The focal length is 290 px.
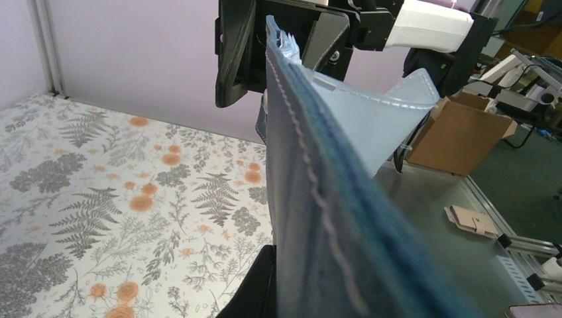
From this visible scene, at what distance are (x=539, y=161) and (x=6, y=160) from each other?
181.05 inches

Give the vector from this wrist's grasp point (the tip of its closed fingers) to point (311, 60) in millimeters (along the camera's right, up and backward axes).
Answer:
(15, 91, -70)

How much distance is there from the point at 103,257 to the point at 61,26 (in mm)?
610

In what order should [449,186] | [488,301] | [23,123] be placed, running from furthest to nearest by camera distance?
[449,186] > [23,123] > [488,301]

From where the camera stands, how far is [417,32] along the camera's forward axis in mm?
349

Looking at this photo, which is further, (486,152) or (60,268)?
(486,152)

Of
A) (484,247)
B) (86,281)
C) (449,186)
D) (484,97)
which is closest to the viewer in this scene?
(86,281)

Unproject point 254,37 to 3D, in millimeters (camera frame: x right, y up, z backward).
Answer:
(-20, 85, -201)

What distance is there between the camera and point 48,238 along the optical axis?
1.478 feet

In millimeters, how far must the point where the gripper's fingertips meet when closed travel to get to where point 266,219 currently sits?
516

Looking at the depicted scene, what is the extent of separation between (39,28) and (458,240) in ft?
3.77

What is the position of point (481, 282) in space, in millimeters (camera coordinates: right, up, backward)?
(432, -269, -614)

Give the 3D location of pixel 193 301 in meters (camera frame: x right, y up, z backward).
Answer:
(-0.136, -0.218, -0.435)

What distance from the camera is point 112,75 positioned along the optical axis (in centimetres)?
78.0

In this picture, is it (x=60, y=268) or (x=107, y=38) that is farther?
(x=107, y=38)

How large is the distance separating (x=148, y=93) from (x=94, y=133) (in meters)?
0.20

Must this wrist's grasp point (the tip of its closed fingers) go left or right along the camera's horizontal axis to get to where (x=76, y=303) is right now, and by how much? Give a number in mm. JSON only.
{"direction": "left", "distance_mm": 286}

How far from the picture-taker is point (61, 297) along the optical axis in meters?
0.39

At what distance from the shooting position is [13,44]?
643 millimetres

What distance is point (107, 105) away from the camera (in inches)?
32.59

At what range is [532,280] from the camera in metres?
0.65

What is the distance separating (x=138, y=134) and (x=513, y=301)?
92.4 centimetres

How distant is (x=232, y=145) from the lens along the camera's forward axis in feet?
2.55

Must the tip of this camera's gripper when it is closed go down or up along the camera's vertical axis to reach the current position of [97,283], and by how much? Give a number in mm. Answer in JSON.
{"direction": "down", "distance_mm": 150}

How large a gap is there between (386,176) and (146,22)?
0.76 metres

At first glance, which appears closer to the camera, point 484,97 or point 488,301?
point 488,301

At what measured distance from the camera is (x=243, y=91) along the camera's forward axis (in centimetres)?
20.6
